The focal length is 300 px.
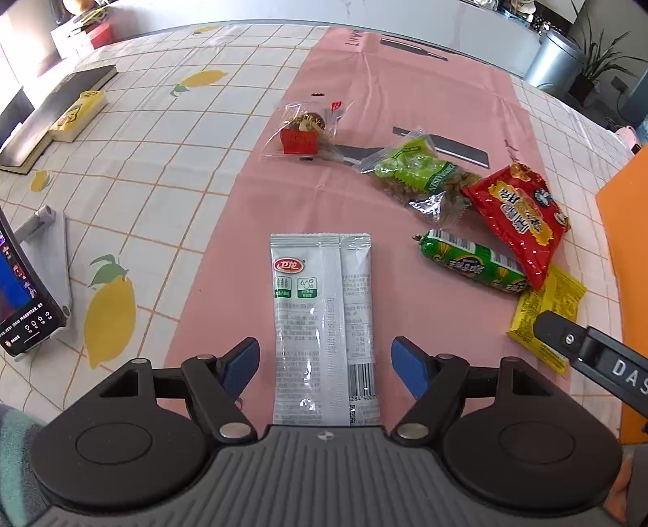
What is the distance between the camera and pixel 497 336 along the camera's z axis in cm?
18.2

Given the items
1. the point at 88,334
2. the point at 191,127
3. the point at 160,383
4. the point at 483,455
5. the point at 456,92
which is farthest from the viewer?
the point at 456,92

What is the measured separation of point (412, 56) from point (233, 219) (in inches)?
13.12

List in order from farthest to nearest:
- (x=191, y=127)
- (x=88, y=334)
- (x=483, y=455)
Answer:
1. (x=191, y=127)
2. (x=88, y=334)
3. (x=483, y=455)

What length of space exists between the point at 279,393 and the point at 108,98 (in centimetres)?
40.4

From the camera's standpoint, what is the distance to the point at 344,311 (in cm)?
17.3

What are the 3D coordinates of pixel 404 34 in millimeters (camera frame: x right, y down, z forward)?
(405, -1213, 1160)

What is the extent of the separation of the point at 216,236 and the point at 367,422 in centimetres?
15.3

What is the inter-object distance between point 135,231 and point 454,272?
0.775 ft

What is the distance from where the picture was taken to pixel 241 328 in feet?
0.57

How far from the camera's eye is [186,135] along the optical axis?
0.24 m

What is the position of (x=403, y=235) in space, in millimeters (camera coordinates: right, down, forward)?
(55, -25, 207)

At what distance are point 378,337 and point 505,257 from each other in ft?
0.34

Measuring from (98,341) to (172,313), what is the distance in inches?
2.49

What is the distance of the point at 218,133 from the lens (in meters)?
0.24

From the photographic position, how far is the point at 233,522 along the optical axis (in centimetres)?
3.4

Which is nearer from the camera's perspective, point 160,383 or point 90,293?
point 160,383

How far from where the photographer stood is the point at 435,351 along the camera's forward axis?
0.577 ft

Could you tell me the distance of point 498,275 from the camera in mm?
181

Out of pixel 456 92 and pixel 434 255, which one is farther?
pixel 456 92

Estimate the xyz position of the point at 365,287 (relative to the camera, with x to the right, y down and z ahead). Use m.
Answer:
(0.024, 0.009, 0.181)

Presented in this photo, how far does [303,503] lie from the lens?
4.0cm

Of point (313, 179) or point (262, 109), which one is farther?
point (262, 109)
